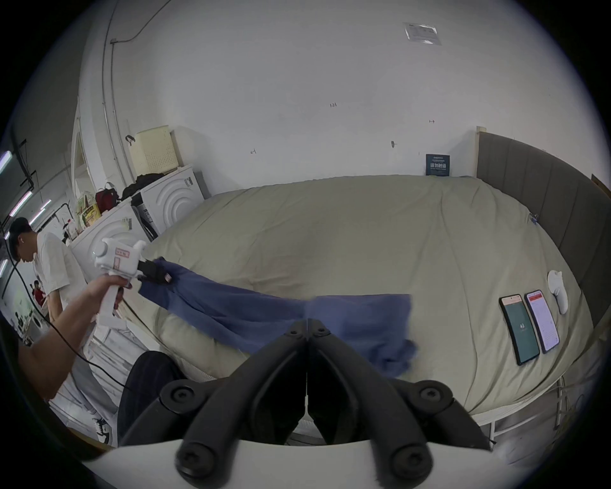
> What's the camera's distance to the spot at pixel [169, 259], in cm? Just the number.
64.3
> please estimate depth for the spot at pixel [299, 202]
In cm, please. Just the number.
81.5
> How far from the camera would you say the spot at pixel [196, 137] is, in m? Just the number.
1.233
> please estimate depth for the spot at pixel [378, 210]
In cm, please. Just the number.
60.2
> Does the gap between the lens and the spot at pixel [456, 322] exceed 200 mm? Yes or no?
Yes
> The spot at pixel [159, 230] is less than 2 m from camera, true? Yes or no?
Yes
